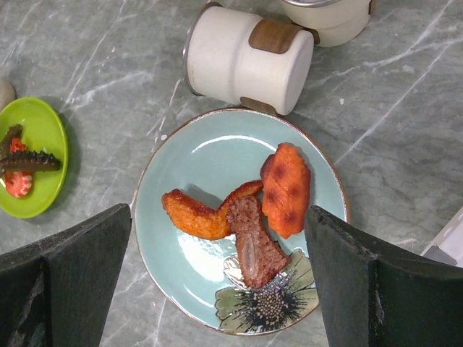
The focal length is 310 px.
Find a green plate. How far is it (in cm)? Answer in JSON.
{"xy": [28, 111], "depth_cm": 39.9}
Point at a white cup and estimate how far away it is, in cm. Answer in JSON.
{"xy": [237, 72], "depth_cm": 23.2}
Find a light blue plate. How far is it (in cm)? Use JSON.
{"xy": [209, 158], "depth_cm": 29.9}
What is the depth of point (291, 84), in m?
0.23
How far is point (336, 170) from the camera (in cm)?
24.6
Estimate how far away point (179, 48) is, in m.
0.33
